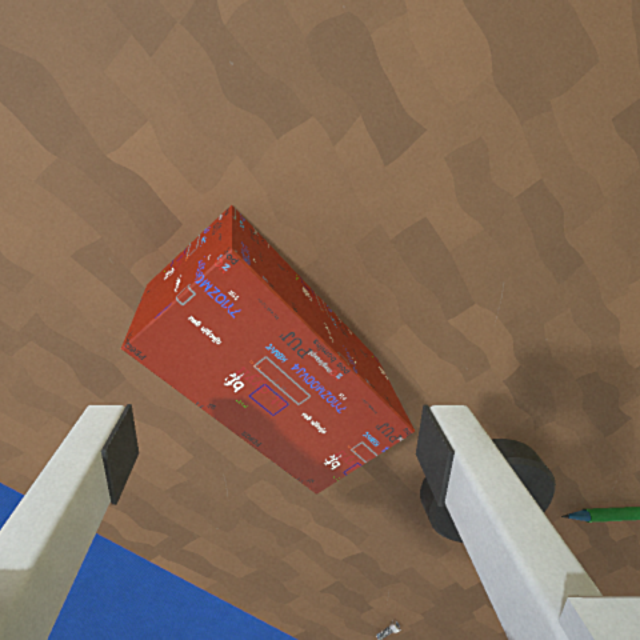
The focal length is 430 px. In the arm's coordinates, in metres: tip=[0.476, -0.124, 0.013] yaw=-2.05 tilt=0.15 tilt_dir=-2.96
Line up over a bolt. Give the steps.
Bolt: at (390, 630)
Spot straight below the gripper: (265, 338)
Offset right in the picture ≈ 0.117 m
Offset up in the picture ≈ -0.363 m
Picture right, in the arm's axes = (cos(yaw), sin(yaw)) = (cos(-2.05), sin(-2.05)) = (-0.461, -0.887)
Picture up, in the arm's axes = (-sin(yaw), cos(yaw)) = (0.887, -0.461)
Move = offset right * picture right + offset up * picture up = 0.117 * (-0.461, -0.887) + (-0.363) * (0.887, -0.461) = (-0.376, 0.064) m
Target = tip + move = (0.476, -0.124) + (-0.376, 0.064) = (0.100, -0.060) m
Distance to move = sqrt((-0.376)^2 + 0.064^2) = 0.381 m
Lined up to begin with (within 0.02 m)? 0.381 >= 0.02, so no
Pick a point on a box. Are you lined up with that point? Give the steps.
Box: at (266, 356)
Spot straight below the gripper: (265, 338)
Offset right in the picture ≈ 0.000 m
Offset up in the picture ≈ -0.009 m
Picture right, in the arm's axes = (cos(yaw), sin(yaw)) = (cos(-2.05), sin(-2.05)) = (-0.461, -0.887)
Picture up, in the arm's axes = (-sin(yaw), cos(yaw)) = (0.887, -0.461)
Move = offset right * picture right + offset up * picture up = 0.000 * (-0.461, -0.887) + (-0.009) * (0.887, -0.461) = (-0.008, 0.004) m
Target = tip + move = (0.476, -0.124) + (-0.008, 0.004) = (0.468, -0.120) m
Distance to move = sqrt((-0.008)^2 + 0.004^2) = 0.009 m
Lined up (within 0.02 m)? 0.009 < 0.02, so yes
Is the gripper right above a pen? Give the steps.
Pen: at (628, 514)
Spot straight below the gripper: (265, 338)
Offset right in the picture ≈ 0.289 m
Offset up in the picture ≈ -0.212 m
Picture right, in the arm's axes = (cos(yaw), sin(yaw)) = (cos(-2.05), sin(-2.05)) = (-0.461, -0.887)
Picture up, in the arm's axes = (-sin(yaw), cos(yaw)) = (0.887, -0.461)
Move = offset right * picture right + offset up * picture up = 0.289 * (-0.461, -0.887) + (-0.212) * (0.887, -0.461) = (-0.321, -0.159) m
Target = tip + move = (0.476, -0.124) + (-0.321, -0.159) = (0.155, -0.283) m
Distance to move = sqrt((-0.321)^2 + (-0.159)^2) = 0.358 m
Lined up (within 0.02 m)? 0.358 >= 0.02, so no
